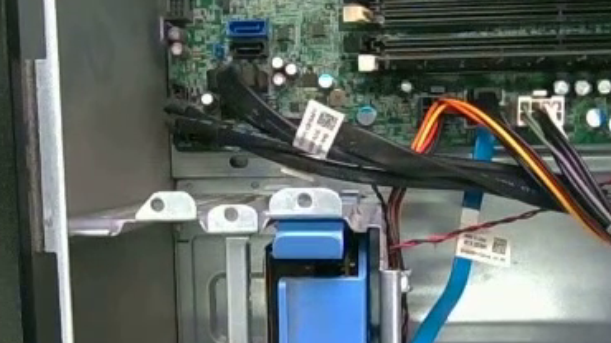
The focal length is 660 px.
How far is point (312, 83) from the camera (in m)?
0.292
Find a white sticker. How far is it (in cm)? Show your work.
Position in the image: (321, 122)
Opposite edges: (307, 152), (327, 108)
Size in pixels = √((327 − 307)² + (152 − 108)²) = 48 px
Physical size ≈ 1.7 cm
Depth = focal length × physical size ÷ size in pixels = 660 × 1.7 ÷ 48 = 23.4 cm
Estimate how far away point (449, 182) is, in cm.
24.2
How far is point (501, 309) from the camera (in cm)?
31.6
